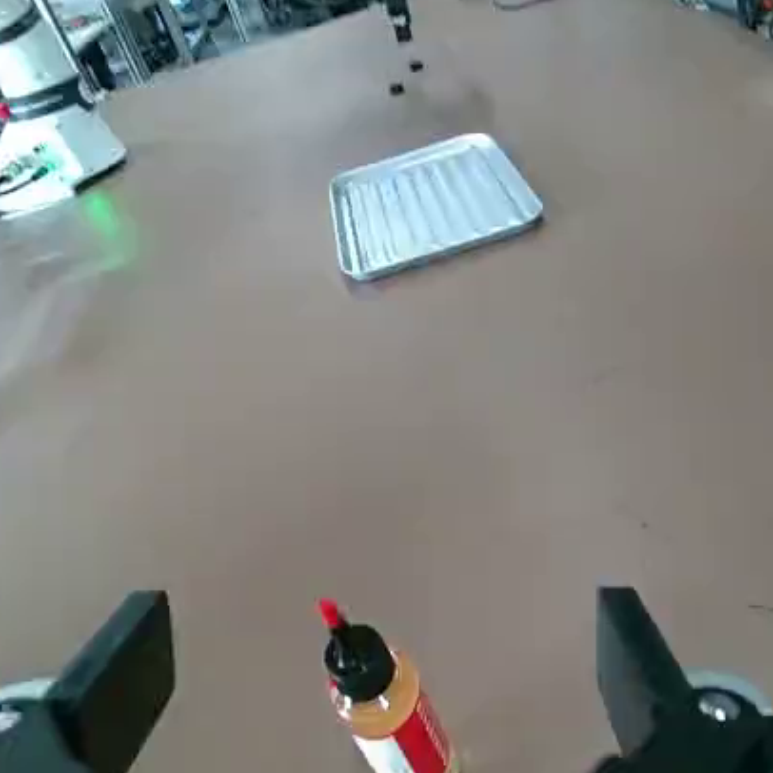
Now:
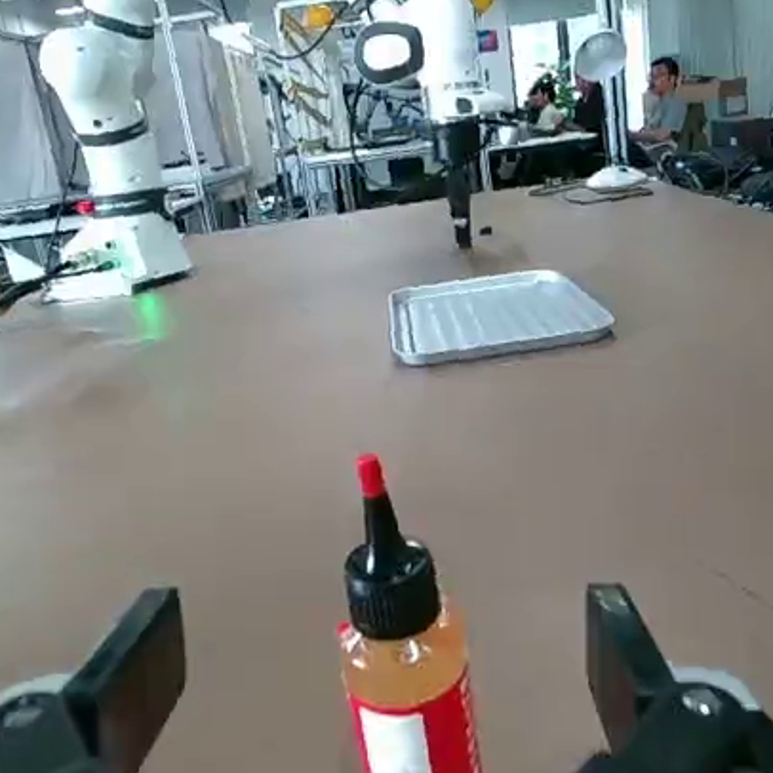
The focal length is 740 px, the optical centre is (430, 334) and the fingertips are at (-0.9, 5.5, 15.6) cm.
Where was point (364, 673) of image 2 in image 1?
[349, 721]
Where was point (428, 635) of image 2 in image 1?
[390, 689]
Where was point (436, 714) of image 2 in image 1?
[405, 734]
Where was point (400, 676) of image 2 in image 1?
[375, 720]
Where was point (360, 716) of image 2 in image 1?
[354, 739]
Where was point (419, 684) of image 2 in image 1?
[389, 722]
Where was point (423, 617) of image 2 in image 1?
[384, 681]
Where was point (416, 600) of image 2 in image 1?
[376, 676]
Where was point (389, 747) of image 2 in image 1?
[378, 756]
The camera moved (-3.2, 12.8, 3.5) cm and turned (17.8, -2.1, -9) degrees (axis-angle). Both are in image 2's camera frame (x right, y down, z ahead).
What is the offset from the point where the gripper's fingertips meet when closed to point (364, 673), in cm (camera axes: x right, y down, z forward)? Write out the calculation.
Match in image 1: (349, 721)
Lens distortion: small
With the camera's turn undone = (349, 721) rotated by (-17.8, 2.1, 9) degrees = (264, 1057)
Shift in y = 1057 − 673 = 384 px
Pixels from centre = 1057 − 334 = 723 px
Depth = (focal length × move down − pixels from centre × move ahead) ÷ shift = (740 × 12.8 − 723 × 3.5) ÷ 384 = (9472 − 2530.5) ÷ 384 = 6941.5 ÷ 384 = 18.1 cm
Right of the camera = (x − centre x) × depth ÷ focal length = (364 − 430) × 18.1 ÷ 740 = -1.6 cm
Down from the camera = (y − centre y) × depth ÷ focal length = (673 − 334) × 18.1 ÷ 740 = 8.3 cm
Offset = (right, down, depth) − fingertips = (-1.6, 8.3, 18.1) − (-0.9, 5.5, 15.6) = (-0.7, 2.8, 2.5) cm
Would the fingertips close on that exact spot? no
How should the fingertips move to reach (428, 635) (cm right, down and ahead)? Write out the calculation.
Match in image 1: (390, 689)
Lens distortion: small
With the camera's turn undone = (390, 689) rotated by (-17.8, 2.1, 9) degrees = (322, 1019)
Shift in y = 1019 − 635 = 384 px
Pixels from centre = 1019 − 334 = 685 px
Depth = (focal length × move down − pixels from centre × move ahead) ÷ shift = (740 × 12.8 − 685 × 3.5) ÷ 384 = (9472 − 2397.5) ÷ 384 = 7074.5 ÷ 384 = 18.4 cm
Right of the camera = (x − centre x) × depth ÷ focal length = (428 − 430) × 18.4 ÷ 740 = 0.0 cm
Down from the camera = (y − centre y) × depth ÷ focal length = (635 − 334) × 18.4 ÷ 740 = 7.5 cm
Offset = (right, down, depth) − fingertips = (0.0, 7.5, 18.4) − (-0.9, 5.5, 15.6) = (0.9, 2.0, 2.8) cm
Would the fingertips close on that exact spot? no
